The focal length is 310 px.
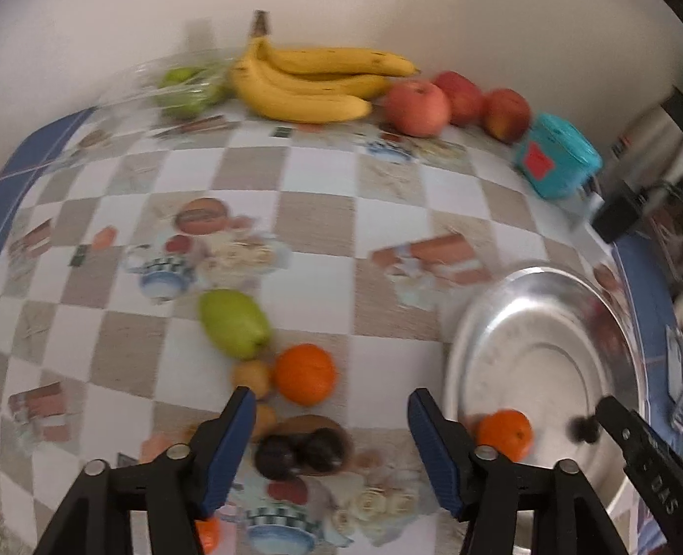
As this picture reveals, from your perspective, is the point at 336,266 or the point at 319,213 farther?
the point at 319,213

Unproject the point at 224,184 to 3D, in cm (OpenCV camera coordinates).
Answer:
(-10.5, -8.7, 25.5)

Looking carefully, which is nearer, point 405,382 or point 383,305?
point 405,382

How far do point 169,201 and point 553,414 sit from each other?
38.4 centimetres

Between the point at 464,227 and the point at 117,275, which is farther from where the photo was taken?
the point at 464,227

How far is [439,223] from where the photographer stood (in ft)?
0.844

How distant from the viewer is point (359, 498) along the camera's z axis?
0.496 ft

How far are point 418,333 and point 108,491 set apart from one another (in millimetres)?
200

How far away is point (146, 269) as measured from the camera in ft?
0.691

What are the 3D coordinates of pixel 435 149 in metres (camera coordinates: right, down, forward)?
(0.106, -0.146, 0.310)

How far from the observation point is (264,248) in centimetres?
22.8

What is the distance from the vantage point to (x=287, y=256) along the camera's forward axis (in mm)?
226

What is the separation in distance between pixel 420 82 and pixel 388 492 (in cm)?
38.2

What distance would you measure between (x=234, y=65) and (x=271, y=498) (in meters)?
0.420

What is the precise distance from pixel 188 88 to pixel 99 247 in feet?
0.652

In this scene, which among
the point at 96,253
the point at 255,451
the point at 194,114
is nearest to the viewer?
the point at 255,451

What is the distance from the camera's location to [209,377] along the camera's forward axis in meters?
0.179

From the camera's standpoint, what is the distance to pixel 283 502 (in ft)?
0.477

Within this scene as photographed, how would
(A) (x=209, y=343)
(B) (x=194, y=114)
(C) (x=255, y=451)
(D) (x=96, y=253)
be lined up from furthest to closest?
(B) (x=194, y=114)
(D) (x=96, y=253)
(A) (x=209, y=343)
(C) (x=255, y=451)

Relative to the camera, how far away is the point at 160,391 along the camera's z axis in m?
0.169

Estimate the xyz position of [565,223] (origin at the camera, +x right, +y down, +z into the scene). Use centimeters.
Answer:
(27.0, -7.4, 29.3)

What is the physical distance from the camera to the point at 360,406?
0.181 m

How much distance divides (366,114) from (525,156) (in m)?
0.201
